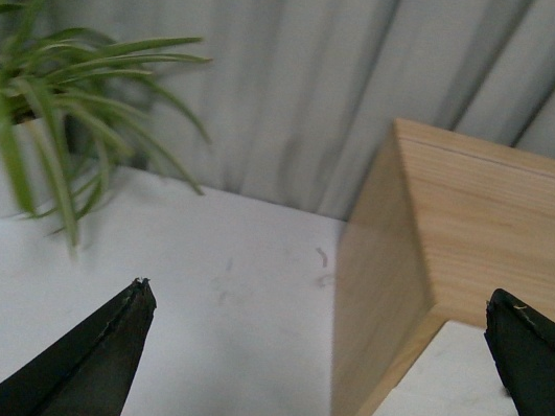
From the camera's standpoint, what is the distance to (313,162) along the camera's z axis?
57.6cm

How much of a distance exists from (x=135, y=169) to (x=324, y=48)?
0.336 metres

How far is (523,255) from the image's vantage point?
0.996 feet

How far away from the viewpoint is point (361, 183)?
57.5 cm

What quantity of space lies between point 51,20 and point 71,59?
0.058m

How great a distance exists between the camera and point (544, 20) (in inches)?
15.99

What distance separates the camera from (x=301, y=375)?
429 mm

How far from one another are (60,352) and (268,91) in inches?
18.77

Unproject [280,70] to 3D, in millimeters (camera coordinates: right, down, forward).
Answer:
(4, -165, 495)

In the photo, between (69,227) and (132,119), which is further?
(132,119)

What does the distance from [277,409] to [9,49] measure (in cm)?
46.7

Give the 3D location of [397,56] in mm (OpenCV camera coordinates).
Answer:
(132, -166, 454)

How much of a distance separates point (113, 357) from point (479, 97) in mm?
485

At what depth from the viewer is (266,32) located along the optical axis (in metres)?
0.476

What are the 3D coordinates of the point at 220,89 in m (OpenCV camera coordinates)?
(-0.073, -0.151, 0.526)

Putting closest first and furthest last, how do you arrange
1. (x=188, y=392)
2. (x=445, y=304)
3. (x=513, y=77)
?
(x=445, y=304)
(x=188, y=392)
(x=513, y=77)

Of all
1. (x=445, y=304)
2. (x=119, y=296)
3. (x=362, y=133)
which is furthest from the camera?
(x=362, y=133)

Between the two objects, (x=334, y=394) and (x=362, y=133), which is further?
(x=362, y=133)

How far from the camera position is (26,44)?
1.599 ft

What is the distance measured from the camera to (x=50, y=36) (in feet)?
1.623

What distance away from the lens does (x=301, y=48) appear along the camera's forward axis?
1.555 feet

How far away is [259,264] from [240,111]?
0.657 feet

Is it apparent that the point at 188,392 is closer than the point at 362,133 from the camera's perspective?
Yes
